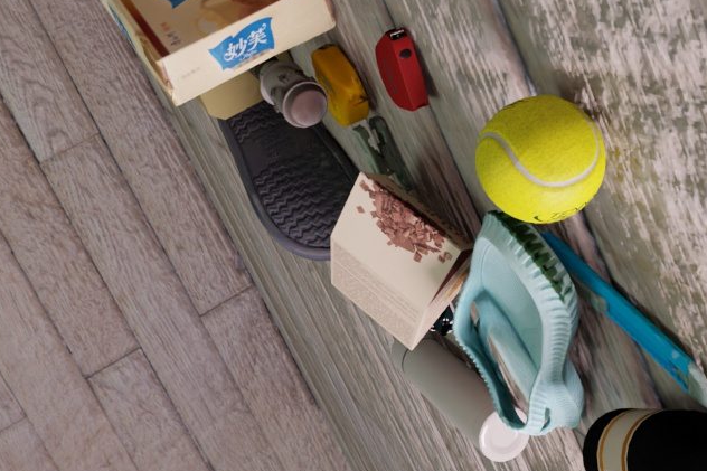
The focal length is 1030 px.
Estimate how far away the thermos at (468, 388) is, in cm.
103.1
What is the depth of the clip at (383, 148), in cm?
89.1
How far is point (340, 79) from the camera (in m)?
0.87
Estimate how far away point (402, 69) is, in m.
0.73
